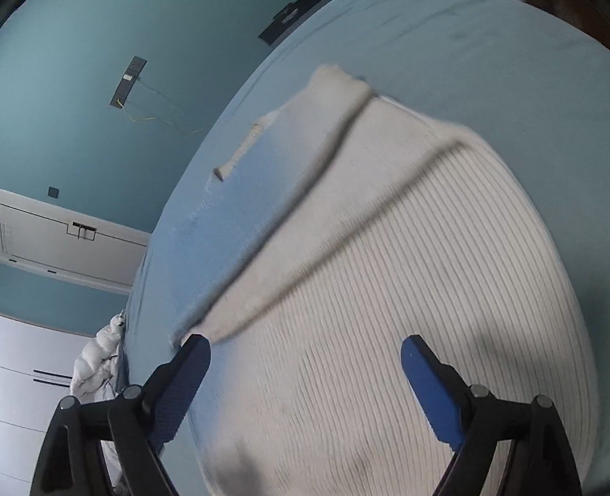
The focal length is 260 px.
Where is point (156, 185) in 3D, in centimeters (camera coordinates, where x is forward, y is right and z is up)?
(156.1, -102.4, 44.8)

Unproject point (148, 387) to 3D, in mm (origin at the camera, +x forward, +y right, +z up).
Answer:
(66, -52, -45)

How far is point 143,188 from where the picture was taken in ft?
5.051

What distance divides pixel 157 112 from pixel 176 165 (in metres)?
0.396

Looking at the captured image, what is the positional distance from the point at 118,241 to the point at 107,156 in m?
0.750

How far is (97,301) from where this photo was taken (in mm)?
1822

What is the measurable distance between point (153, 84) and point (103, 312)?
208.3 cm

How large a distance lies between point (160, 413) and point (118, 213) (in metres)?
2.072

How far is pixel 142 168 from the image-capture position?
1.432 m

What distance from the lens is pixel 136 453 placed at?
0.126ft

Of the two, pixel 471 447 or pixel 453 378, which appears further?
pixel 453 378

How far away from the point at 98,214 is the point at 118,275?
667mm

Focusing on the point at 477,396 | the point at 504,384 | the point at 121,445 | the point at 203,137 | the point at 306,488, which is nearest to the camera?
the point at 121,445

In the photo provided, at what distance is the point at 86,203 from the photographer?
4.606 feet

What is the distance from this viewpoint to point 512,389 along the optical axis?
0.099 metres

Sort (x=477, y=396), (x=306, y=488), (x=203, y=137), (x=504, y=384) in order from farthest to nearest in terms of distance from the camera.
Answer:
(x=203, y=137)
(x=306, y=488)
(x=504, y=384)
(x=477, y=396)

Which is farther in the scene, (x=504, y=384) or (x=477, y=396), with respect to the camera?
(x=504, y=384)

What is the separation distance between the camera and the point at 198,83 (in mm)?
1184

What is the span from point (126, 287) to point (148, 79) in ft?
5.841

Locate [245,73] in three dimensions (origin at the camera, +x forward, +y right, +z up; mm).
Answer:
(1229, -338, 1009)

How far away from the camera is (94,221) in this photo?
1.513m

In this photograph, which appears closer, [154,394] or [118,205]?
[154,394]

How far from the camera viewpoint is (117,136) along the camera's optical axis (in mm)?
1203
